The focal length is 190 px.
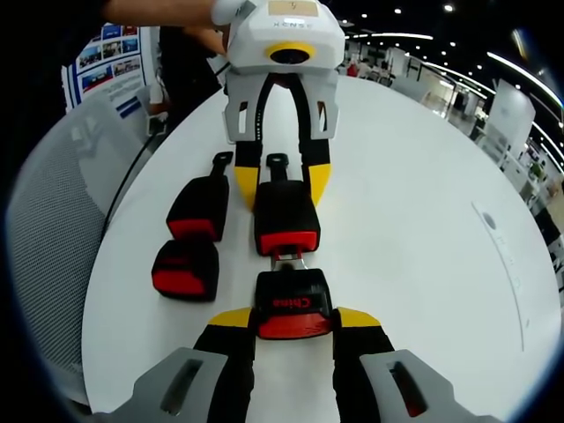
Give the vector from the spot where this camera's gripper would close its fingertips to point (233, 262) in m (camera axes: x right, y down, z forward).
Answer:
(-0.053, -0.024, 0.032)

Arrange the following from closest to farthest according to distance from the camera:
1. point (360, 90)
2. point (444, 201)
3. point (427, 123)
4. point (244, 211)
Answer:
1. point (244, 211)
2. point (444, 201)
3. point (427, 123)
4. point (360, 90)

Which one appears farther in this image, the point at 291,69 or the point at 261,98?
the point at 261,98

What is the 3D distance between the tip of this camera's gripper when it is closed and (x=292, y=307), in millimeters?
24

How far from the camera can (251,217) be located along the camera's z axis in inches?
7.48

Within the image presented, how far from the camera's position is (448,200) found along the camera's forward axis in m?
0.22

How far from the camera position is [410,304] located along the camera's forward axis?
0.13 m

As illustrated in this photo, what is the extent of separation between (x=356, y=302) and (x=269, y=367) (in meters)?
0.09

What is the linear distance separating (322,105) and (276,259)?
0.14m

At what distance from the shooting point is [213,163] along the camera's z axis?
244 mm

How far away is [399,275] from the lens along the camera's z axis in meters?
0.15

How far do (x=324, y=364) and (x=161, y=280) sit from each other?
0.14 metres

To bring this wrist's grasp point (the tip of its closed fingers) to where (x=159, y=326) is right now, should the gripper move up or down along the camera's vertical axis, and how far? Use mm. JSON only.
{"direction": "down", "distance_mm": 30}

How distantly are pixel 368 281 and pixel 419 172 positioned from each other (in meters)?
0.24

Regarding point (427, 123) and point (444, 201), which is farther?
point (427, 123)

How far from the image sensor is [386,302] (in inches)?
5.30

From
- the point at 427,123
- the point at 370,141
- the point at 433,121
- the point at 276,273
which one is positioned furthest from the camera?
the point at 433,121

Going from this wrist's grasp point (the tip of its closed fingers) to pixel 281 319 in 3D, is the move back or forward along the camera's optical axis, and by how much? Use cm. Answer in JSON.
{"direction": "back", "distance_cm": 2.6}

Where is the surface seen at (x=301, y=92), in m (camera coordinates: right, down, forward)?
(0.011, -0.109, 0.134)

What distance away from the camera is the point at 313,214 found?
15.3cm

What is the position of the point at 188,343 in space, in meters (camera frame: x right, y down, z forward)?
(-0.080, 0.098, 0.108)

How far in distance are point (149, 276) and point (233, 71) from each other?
0.653 ft

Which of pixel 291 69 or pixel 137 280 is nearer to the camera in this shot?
pixel 291 69

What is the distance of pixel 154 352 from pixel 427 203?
1.185 feet

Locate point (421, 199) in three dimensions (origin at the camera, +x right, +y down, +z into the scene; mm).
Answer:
(190, -28, 219)

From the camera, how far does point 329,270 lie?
0.510ft

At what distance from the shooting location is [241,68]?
0.10 metres
